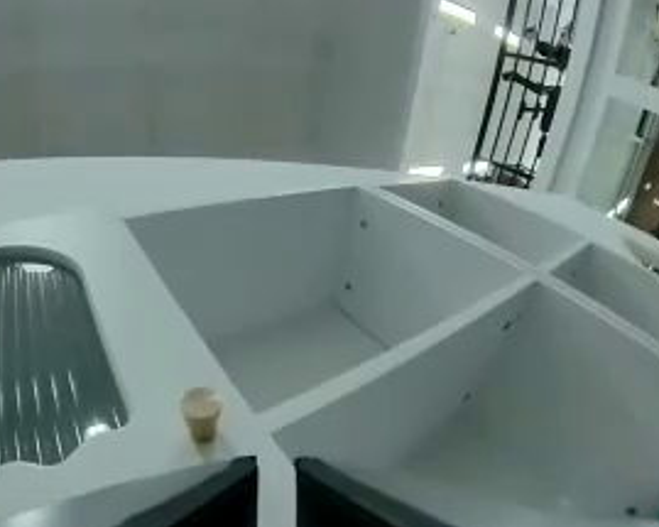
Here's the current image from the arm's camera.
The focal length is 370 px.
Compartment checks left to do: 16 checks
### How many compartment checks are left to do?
16 checks

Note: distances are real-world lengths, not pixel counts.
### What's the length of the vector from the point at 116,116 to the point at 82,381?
178.4 inches

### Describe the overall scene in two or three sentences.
A white unit divided into several open rectangular compartments fills much of the view, with a shiny ridged metal surface at the left and a small tan, tapered object on the white surface. Dark gripper tips show at the bottom edge. Behind are a plain grey wall and a black barred gate.

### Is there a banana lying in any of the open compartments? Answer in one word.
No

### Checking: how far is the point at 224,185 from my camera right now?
53.1 inches

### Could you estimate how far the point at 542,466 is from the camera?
17.7 inches

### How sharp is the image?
Somewhat soft and blurry

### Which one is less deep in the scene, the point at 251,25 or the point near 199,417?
the point near 199,417

